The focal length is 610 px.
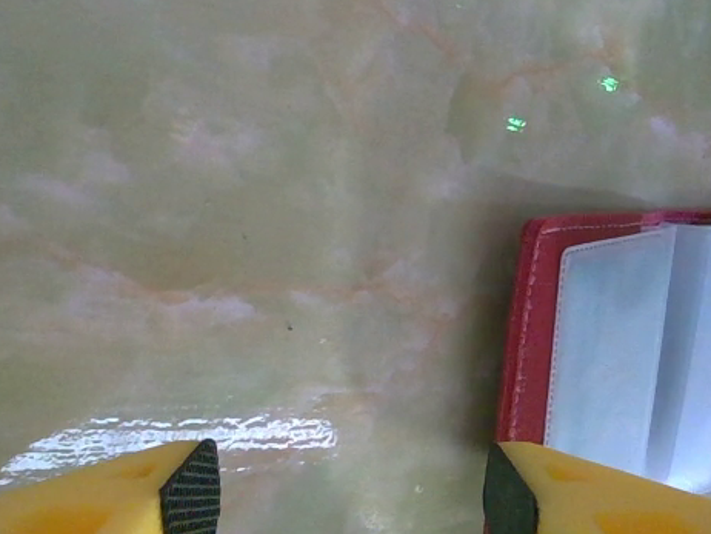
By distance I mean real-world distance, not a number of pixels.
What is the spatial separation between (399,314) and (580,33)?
0.090 m

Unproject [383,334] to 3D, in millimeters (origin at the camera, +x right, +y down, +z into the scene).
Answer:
(7, 16, 142)

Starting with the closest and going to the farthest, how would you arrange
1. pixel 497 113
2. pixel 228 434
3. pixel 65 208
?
pixel 65 208, pixel 228 434, pixel 497 113

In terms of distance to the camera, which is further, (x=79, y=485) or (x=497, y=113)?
(x=497, y=113)

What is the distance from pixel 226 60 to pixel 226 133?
0.042 feet

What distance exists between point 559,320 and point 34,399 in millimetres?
117

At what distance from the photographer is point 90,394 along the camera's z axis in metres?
0.106

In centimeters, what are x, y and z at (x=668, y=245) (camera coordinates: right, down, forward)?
(9.4, -0.7, 18.2)

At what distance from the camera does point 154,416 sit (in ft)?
0.374

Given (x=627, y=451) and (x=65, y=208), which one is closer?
(x=65, y=208)

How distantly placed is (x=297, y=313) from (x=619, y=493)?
7.1 cm

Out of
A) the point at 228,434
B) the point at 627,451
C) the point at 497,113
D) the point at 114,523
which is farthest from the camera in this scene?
the point at 627,451

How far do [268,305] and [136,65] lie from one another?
52mm

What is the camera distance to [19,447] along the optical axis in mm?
101

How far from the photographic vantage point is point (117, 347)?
107 millimetres

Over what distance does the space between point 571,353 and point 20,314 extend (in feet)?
0.416

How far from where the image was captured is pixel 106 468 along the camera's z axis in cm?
7.8

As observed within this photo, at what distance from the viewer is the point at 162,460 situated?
0.266ft

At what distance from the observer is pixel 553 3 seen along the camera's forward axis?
150 mm

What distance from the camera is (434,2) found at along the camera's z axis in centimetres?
13.0

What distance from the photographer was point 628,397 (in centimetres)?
18.2

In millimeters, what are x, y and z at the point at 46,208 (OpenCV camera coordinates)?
(-50, -9, 96)

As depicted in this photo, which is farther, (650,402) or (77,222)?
(650,402)
